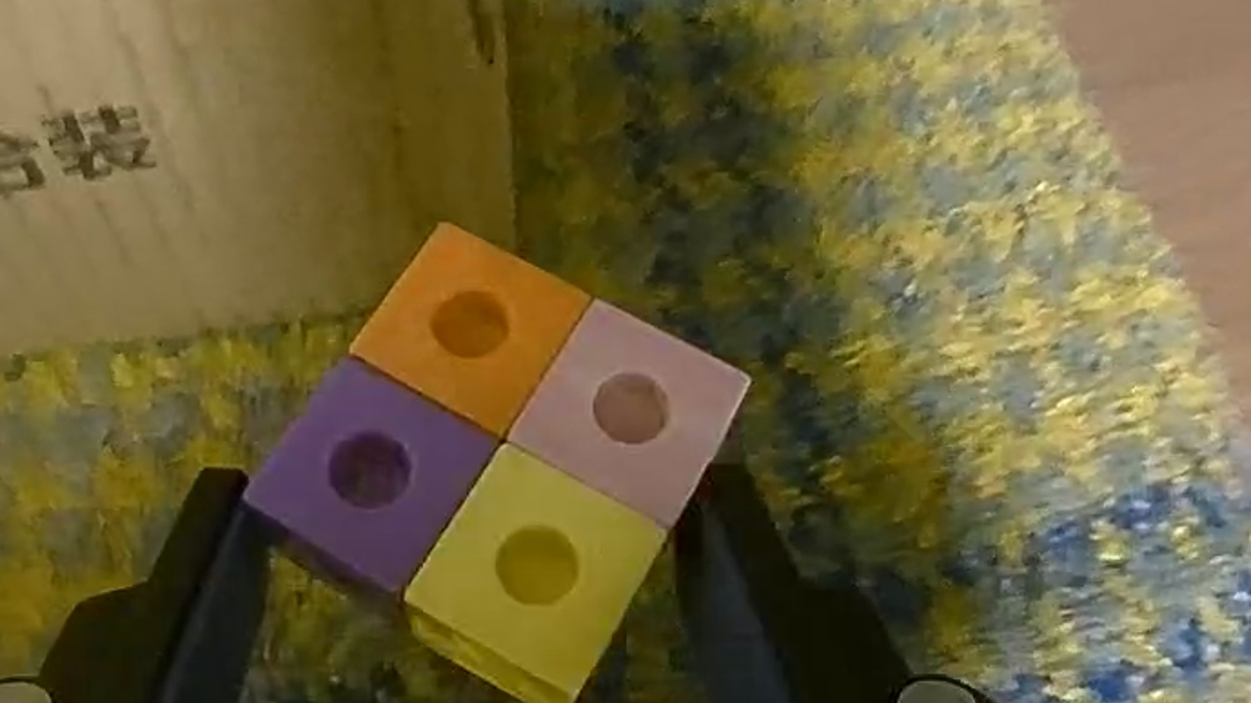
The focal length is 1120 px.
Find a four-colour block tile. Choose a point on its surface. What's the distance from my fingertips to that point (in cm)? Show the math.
Where the fingertips would meet: pixel (475, 516), depth: about 12.9 cm
Four-colour block tile: pixel (365, 480), depth: about 11.2 cm
Forward = object depth - fingertip depth = 11.2 - 12.9 = -1.7 cm
Right of the fingertips: about -1.1 cm
Down from the fingertips: about -0.9 cm
Total distance = sqrt(forward^2 + right^2 + down^2) = sqrt((-1.7)^2 + (-1.1)^2 + (-0.9)^2) = 2.2 cm
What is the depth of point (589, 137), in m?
0.21
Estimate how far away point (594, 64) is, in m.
0.22
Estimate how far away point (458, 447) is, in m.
0.11
